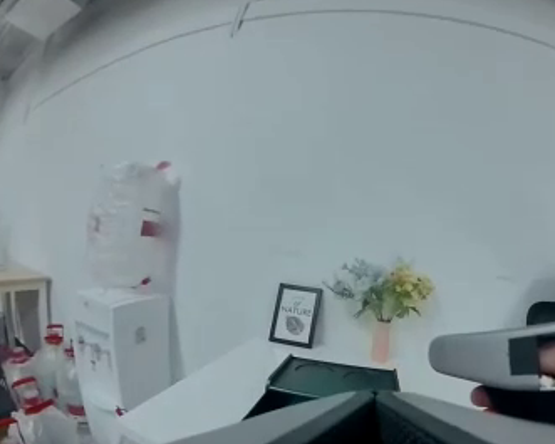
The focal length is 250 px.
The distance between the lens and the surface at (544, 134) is 23.3 inches.
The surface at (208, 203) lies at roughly 41.9 inches from the camera.
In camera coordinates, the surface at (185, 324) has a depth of 40.6 inches.
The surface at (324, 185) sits 34.9 inches from the camera.
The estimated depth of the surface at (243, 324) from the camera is 36.3 inches.
